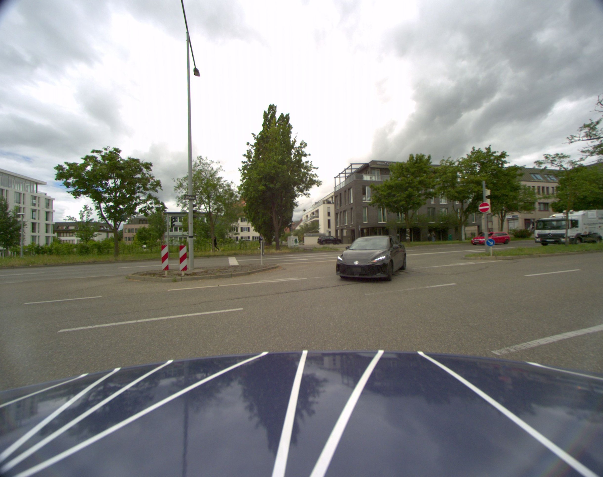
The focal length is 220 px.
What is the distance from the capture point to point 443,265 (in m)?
10.7

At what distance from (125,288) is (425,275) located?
10.7 m

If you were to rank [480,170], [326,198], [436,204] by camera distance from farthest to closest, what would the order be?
[326,198] > [436,204] > [480,170]

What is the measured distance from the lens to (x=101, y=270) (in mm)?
12859

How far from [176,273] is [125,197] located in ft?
40.6

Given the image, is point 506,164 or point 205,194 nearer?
point 205,194

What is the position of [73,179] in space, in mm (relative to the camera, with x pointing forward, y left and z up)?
(15699, 15558, 4003)

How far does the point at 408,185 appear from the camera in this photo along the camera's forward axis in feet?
75.2

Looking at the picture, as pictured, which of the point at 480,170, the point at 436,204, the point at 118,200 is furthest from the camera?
the point at 436,204

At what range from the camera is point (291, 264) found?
1336 cm

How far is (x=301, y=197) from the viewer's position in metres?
21.6

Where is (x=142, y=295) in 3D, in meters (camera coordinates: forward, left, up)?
(6.93, 4.81, -1.74)

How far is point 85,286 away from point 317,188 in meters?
17.8

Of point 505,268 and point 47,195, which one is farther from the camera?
point 47,195

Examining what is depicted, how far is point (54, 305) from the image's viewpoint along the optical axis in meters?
6.20

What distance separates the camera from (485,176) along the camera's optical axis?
2626cm

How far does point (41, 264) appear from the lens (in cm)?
1516

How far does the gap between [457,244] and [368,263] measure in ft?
79.9

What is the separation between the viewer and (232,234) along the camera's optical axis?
72887mm

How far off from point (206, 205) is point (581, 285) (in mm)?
19354

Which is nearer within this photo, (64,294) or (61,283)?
(64,294)

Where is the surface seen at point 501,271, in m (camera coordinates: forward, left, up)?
(8.69, -7.92, -1.30)

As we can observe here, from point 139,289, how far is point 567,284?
13413 millimetres
